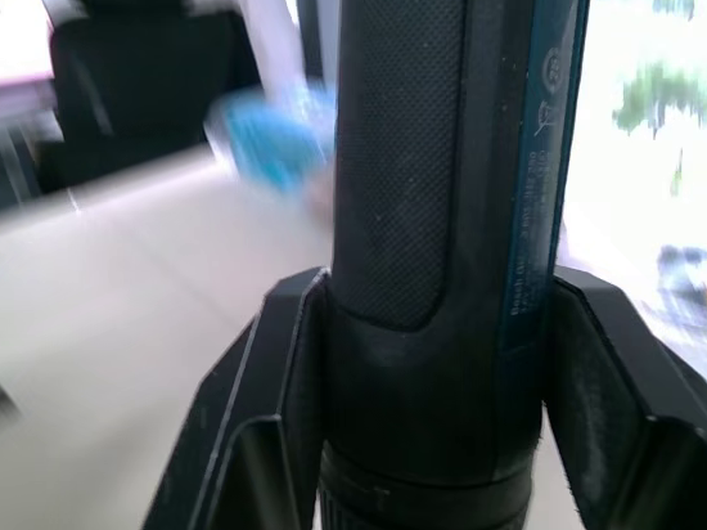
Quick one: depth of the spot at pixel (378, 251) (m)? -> around 0.073 metres
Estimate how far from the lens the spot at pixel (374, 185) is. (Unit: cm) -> around 7.2 centimetres
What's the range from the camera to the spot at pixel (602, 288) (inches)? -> around 3.0 inches
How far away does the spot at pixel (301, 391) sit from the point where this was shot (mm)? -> around 69 millimetres
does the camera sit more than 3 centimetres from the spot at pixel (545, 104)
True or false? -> true
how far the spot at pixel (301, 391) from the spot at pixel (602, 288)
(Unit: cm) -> around 4.8 centimetres
